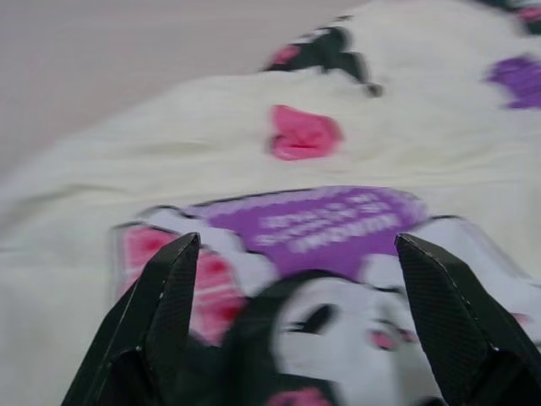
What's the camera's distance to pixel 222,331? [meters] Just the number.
0.159
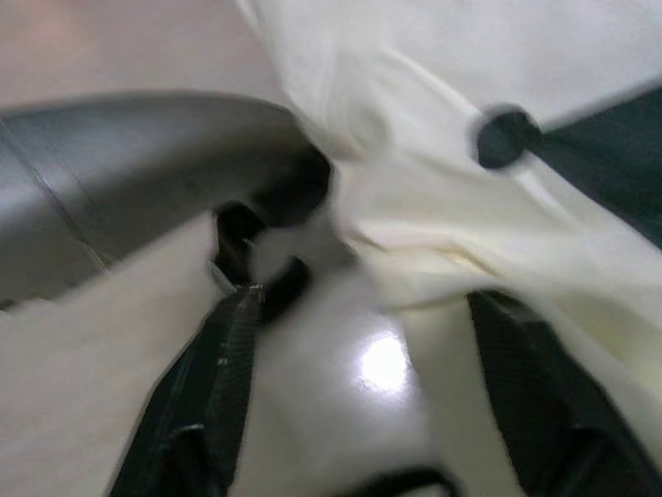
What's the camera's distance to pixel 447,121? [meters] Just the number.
0.111
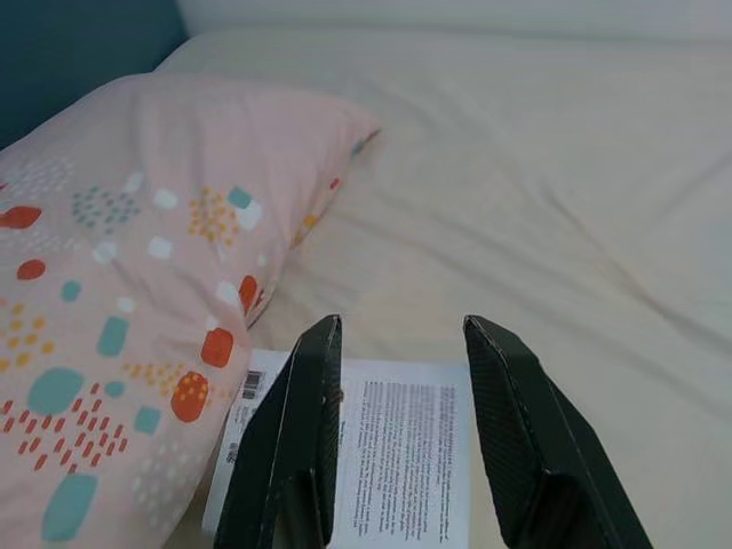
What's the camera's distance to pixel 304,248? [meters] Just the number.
0.514
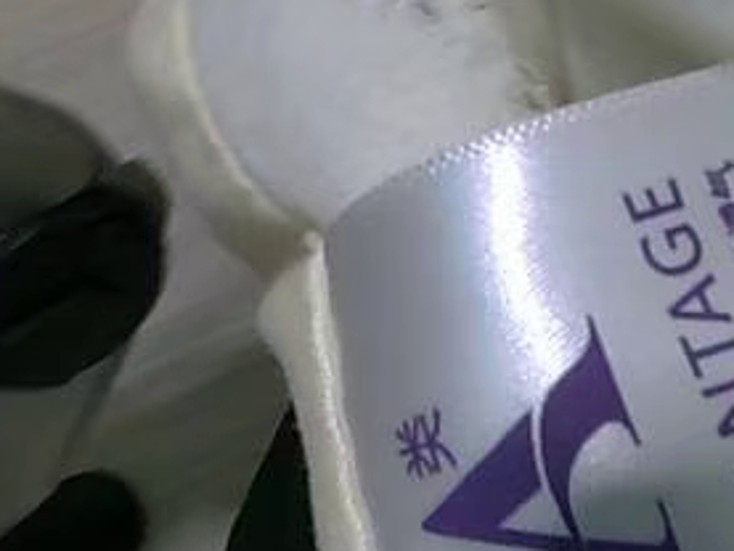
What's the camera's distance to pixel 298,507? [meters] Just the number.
0.071
